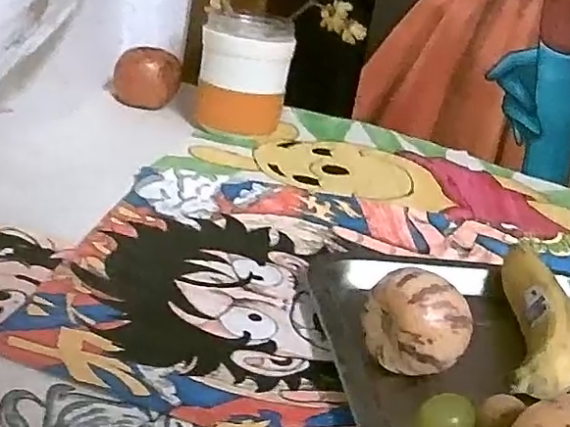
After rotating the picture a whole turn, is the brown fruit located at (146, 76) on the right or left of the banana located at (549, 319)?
left
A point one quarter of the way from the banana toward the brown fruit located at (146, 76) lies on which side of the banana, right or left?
left
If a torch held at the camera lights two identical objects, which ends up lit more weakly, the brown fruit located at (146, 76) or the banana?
the brown fruit
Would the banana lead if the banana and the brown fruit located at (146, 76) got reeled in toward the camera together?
yes
